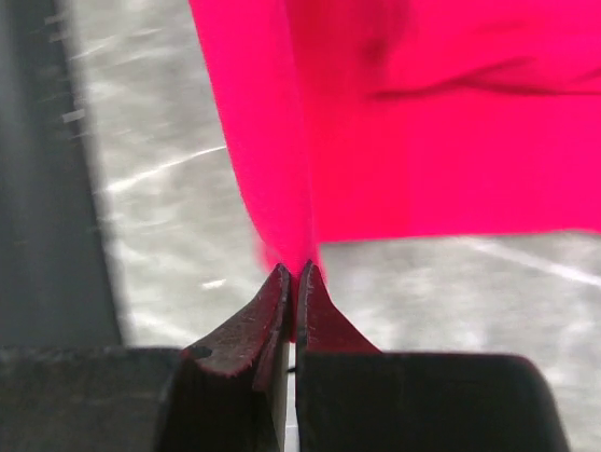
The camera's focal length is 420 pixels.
| the spot at (x=505, y=139) distance to camera | 241 mm |
| the spot at (x=151, y=111) distance to camera | 284 mm |
| the spot at (x=1, y=341) distance to camera | 336 mm |
| the spot at (x=211, y=337) distance to camera | 86 mm |
| the spot at (x=343, y=128) distance to camera | 253 mm |
| the spot at (x=422, y=428) distance to camera | 30 mm |
